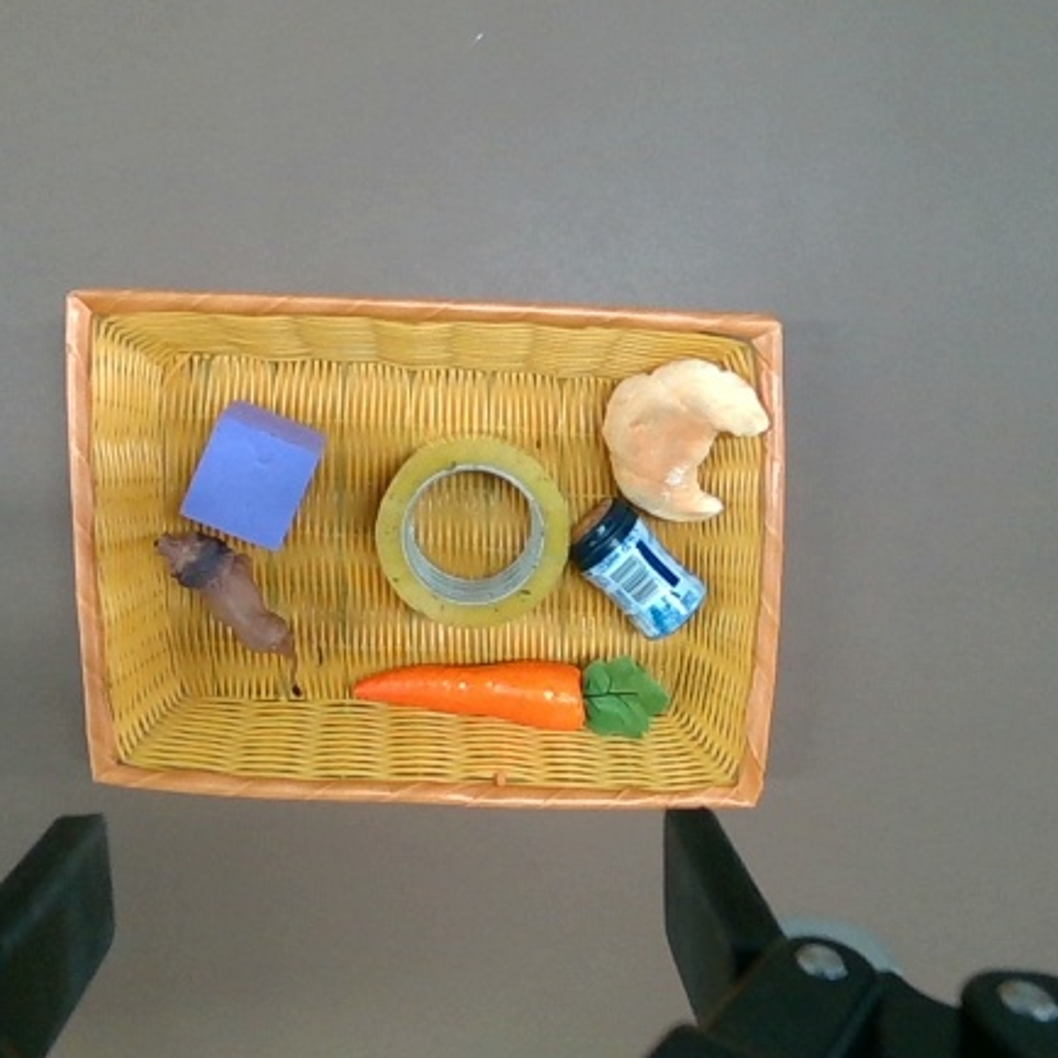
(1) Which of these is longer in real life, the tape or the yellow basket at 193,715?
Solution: The yellow basket.
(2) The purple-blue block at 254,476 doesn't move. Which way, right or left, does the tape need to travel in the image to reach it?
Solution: Left.
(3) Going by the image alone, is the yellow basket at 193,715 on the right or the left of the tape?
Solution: Left.
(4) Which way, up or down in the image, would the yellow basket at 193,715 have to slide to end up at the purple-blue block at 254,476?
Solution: Up.
